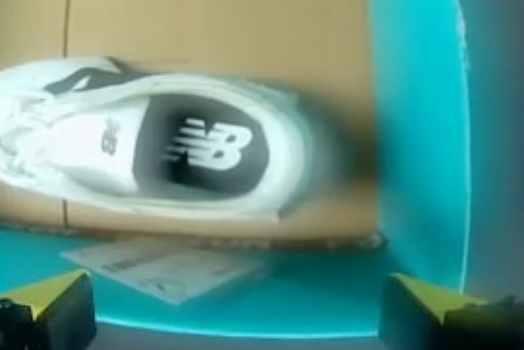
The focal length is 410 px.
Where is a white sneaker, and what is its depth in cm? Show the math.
Position in the image: (169, 145)
Endpoints: (133, 211), (155, 75)
Span in the image = √((155 − 133)² + (211 − 75)²) = 138 px
Real span ≈ 8.0 cm
Depth = focal length × real span ÷ span in the image = 410 × 8.0 ÷ 138 = 23.8 cm
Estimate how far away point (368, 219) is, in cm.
29.4
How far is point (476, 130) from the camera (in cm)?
29.0
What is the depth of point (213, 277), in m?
0.215
